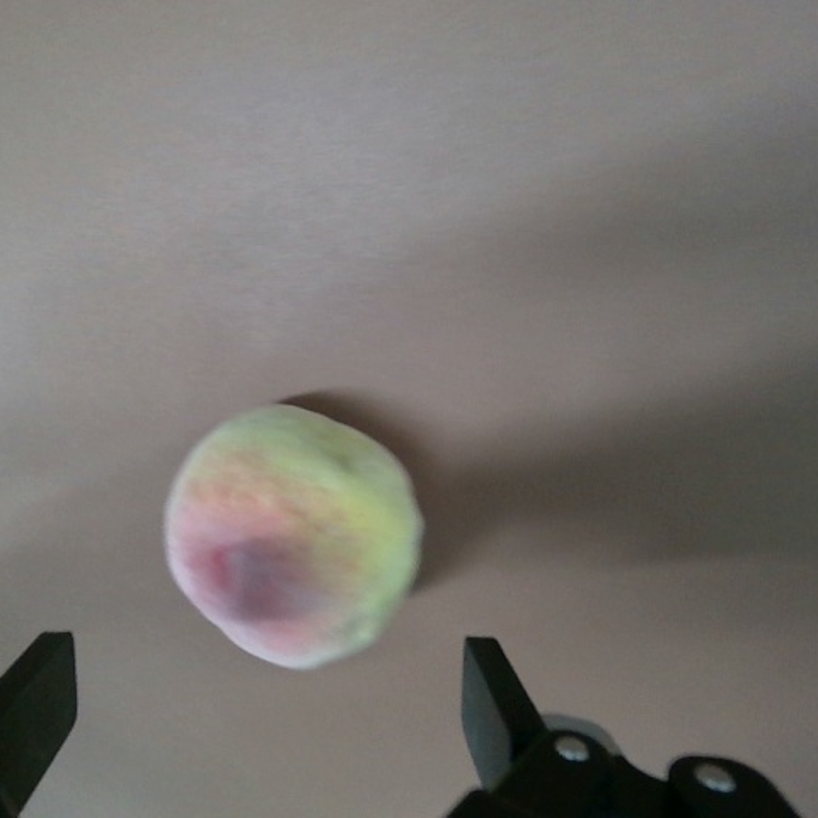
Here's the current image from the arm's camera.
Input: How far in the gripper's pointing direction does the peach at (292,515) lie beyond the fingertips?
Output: 1.7 cm from the fingertips.
